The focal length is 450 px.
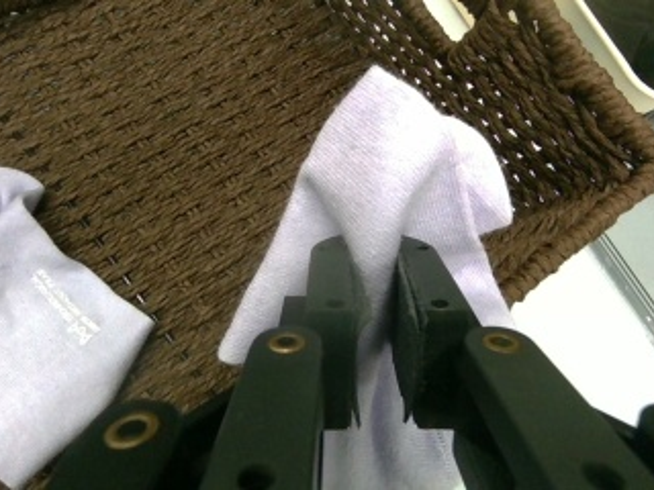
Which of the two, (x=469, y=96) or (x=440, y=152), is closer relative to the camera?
(x=440, y=152)

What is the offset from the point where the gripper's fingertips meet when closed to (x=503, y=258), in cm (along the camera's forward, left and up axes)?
(6.2, -6.0, 0.2)

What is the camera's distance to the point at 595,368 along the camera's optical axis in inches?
10.70

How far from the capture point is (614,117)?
161 mm

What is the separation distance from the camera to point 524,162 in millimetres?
214

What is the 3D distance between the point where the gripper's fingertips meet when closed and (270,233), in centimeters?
13.7

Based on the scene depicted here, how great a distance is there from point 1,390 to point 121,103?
0.153 m

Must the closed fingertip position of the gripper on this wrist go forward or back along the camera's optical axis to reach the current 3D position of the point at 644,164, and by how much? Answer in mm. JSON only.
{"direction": "forward", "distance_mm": 46}

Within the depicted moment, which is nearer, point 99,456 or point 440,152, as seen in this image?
point 99,456

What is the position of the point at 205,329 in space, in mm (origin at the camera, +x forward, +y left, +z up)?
(229, 63, -44)

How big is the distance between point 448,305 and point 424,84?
195mm

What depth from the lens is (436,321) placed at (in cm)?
7.5

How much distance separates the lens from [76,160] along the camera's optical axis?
0.233 metres

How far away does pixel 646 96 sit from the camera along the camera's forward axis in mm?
225

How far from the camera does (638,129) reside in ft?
0.519

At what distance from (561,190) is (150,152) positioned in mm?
209

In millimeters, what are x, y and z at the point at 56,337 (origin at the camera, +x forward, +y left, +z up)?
(204, 125, -43)

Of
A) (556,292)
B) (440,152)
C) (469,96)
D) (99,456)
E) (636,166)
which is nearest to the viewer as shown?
(99,456)

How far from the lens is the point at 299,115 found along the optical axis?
0.853ft

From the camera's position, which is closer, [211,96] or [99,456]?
[99,456]

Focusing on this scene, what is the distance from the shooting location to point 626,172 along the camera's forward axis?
168 mm

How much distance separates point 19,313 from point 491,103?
0.795 ft

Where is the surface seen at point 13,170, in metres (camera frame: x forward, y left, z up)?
(0.220, 0.157, 0.037)

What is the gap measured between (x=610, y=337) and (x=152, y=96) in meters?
0.312

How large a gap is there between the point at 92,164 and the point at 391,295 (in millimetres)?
199

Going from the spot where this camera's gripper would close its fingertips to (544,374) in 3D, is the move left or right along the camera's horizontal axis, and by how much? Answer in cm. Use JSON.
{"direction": "right", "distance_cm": 2.1}

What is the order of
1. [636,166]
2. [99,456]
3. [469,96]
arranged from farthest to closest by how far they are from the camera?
[469,96] → [636,166] → [99,456]
